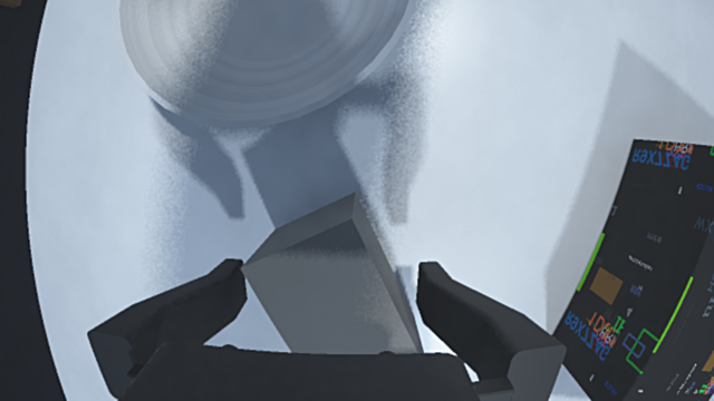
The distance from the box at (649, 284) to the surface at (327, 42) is 19.9 centimetres.
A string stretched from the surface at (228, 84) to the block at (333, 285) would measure 10.6 centimetres.
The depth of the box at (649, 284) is 12.9 centimetres.
